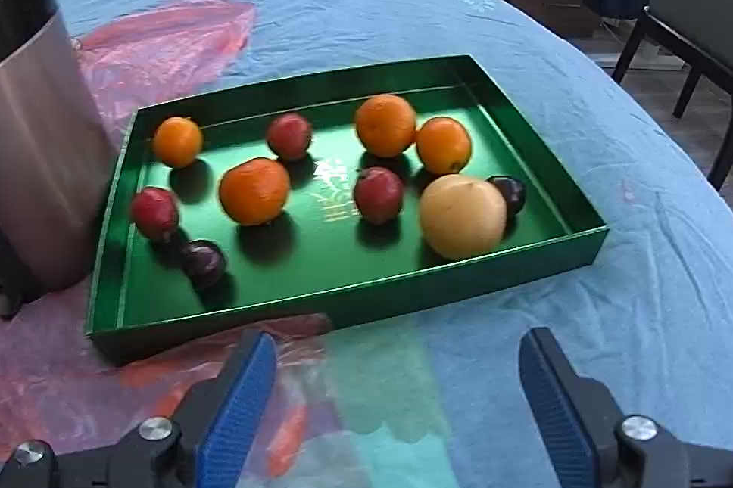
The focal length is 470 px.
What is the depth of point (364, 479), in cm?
18.2
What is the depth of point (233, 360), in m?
0.100
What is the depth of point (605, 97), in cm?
41.5
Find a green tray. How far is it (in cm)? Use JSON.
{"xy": [227, 318], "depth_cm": 21.2}
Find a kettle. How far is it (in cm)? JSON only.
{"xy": [8, 115], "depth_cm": 18.0}
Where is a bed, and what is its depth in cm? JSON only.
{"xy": [675, 312], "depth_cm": 23.3}
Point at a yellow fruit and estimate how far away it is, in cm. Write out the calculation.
Position in the image: (461, 216)
Edge pixels: (418, 221), (506, 211)
Apparent span = sqrt((506 - 418)^2 + (221 - 211)^2) = 89 px
Physical span: about 5.1 cm
Depth = focal length * physical span / apparent span = 470 * 5.1 / 89 = 26.9 cm
